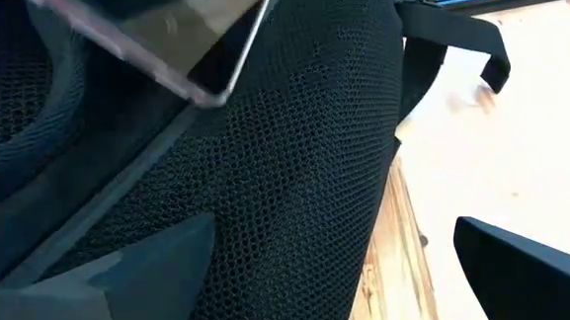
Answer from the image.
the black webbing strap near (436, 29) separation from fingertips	225 mm
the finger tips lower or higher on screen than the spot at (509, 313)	higher
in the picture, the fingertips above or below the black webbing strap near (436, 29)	below
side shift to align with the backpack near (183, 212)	left by 52 mm
